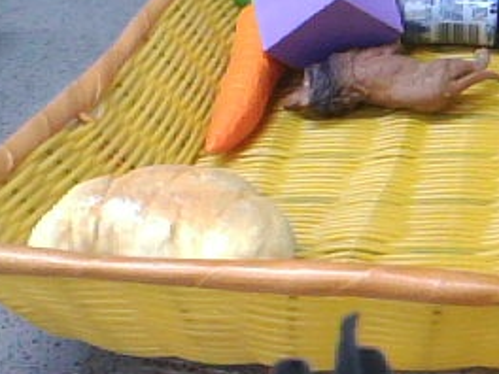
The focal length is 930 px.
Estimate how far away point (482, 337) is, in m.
0.297
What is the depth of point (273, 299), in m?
0.288
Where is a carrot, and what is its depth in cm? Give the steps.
Location: (250, 80)
Edges: (223, 76), (272, 90)
Apparent span = sqrt((272 - 223)**2 + (90 - 76)**2) = 51 px
Physical span ~ 2.8 cm
Distance from the camera = focal length * physical span / apparent span = 930 * 2.8 / 51 = 51.1 cm
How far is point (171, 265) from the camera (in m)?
0.288
